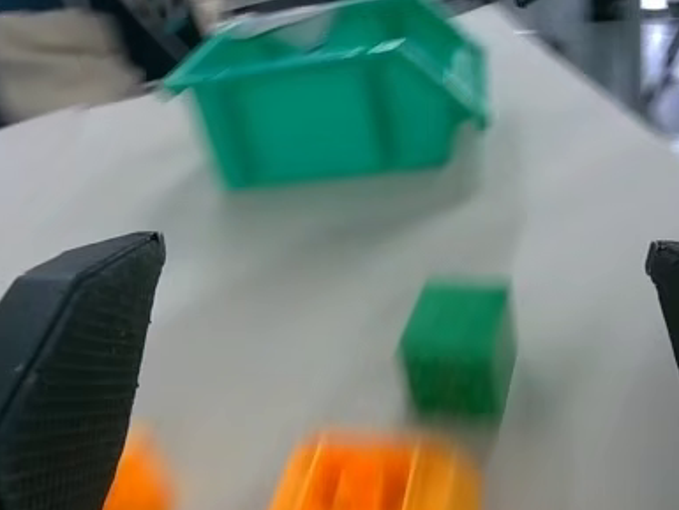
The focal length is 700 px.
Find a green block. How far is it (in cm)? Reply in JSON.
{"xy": [457, 343], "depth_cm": 22.6}
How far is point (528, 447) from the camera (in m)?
0.22
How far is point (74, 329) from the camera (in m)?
0.07
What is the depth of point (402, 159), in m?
0.40
